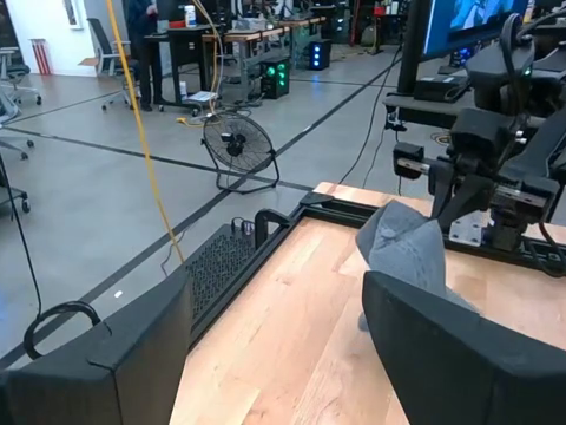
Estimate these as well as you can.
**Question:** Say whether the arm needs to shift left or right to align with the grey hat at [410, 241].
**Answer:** Right, no doubt.

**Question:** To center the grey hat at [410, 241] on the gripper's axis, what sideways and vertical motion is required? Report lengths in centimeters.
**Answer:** Shift 17.6 cm to the right and 11.0 cm down.

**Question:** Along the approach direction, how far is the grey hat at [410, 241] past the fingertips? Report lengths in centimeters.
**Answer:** 28.1 cm or so.

